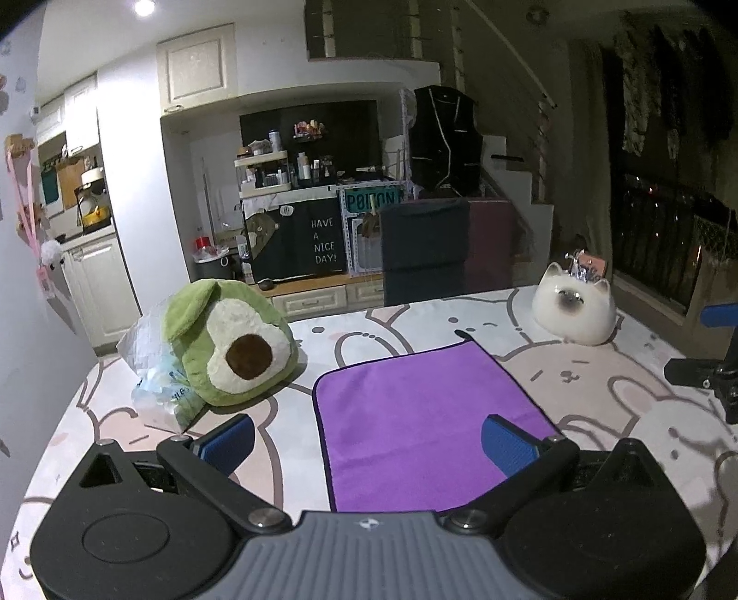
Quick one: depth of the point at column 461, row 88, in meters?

1.699 m

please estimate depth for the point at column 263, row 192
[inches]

75.9 in

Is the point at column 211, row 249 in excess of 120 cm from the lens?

yes

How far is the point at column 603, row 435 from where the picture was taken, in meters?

0.372 m

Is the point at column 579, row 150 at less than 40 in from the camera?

no

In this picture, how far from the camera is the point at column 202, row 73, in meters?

1.344 m

